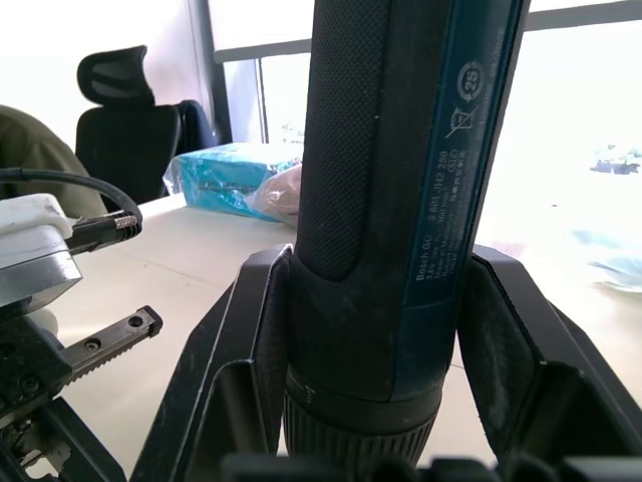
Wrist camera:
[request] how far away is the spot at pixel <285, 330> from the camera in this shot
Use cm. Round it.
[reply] 8 cm
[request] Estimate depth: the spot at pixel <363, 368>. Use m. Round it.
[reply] 0.07 m
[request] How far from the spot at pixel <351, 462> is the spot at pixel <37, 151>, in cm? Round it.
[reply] 96 cm
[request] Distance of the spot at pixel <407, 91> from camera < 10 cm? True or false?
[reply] true
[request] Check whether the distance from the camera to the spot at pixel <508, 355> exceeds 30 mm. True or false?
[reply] true
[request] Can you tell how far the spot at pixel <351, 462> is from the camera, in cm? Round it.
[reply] 8 cm
